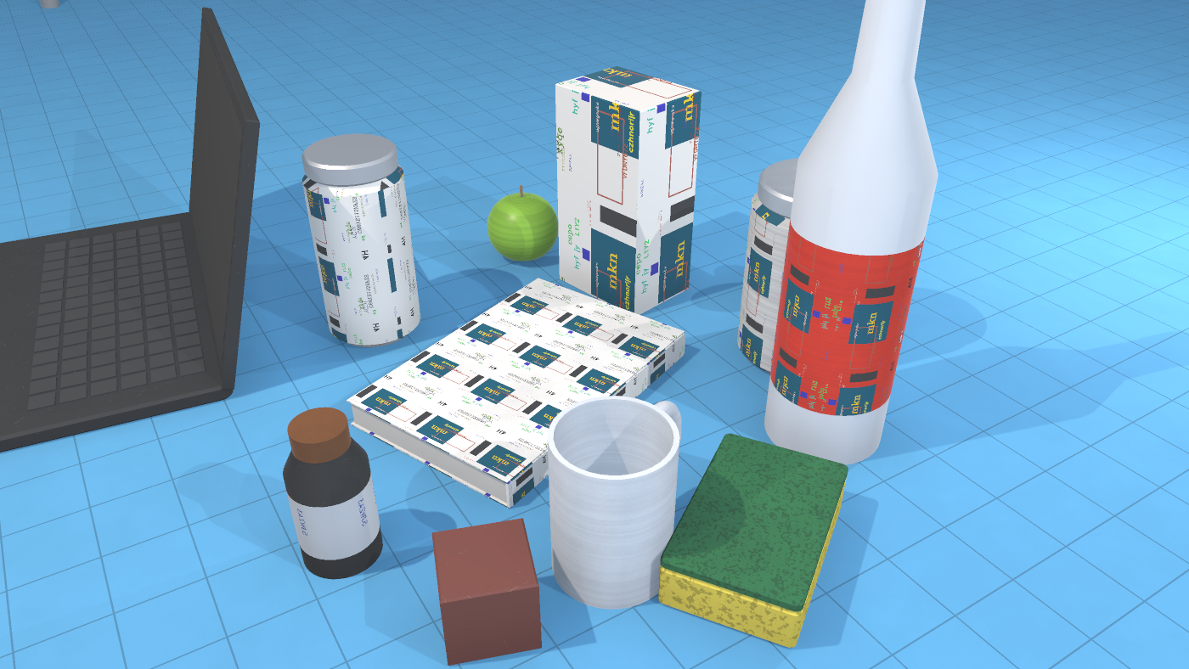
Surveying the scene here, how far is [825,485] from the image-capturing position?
0.515 meters

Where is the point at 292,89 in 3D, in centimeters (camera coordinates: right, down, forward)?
(-40.0, -32.5, 121.2)

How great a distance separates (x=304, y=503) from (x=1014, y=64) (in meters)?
1.221

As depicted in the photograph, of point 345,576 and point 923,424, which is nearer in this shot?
point 345,576

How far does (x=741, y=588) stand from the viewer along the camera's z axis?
453 millimetres

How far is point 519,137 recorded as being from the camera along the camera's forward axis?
1.064 metres

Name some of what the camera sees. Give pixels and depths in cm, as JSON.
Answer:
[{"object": "laptop", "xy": [136, 289], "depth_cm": 74.0}, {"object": "jar", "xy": [362, 238], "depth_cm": 63.8}]

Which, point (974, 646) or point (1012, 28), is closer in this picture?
point (974, 646)

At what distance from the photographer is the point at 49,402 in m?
0.613

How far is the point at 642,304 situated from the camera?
729mm

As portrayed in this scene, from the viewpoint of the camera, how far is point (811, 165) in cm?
49.8

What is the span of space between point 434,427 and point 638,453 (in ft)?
0.481

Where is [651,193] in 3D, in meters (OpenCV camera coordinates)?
(0.043, -0.105, 0.682)

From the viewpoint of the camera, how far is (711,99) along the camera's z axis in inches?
46.43

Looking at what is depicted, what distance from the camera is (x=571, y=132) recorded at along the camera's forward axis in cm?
69.7

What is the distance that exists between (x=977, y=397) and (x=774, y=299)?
161 millimetres

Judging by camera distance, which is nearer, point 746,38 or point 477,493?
point 477,493

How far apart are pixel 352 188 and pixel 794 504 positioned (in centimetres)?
35.6
